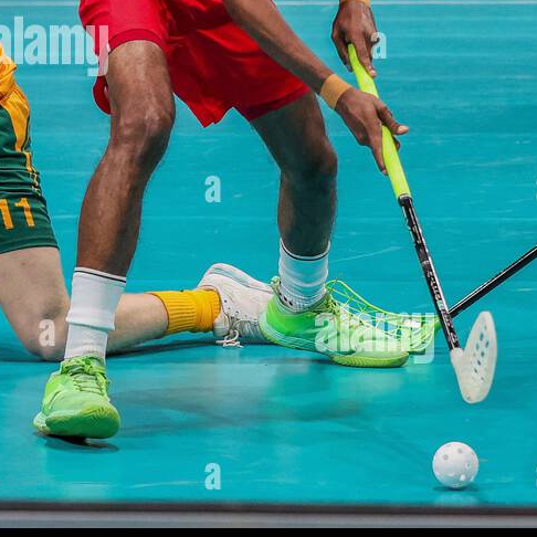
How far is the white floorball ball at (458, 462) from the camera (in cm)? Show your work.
Opposite edges: (455, 441), (455, 490)
True size ≈ 8.5 cm
Apparent size = 490 - 441 = 49 px
Focal length ≈ 1770 px
Depth = focal length × true size / apparent size = 1770 × 8.5 / 49 = 307.0 cm
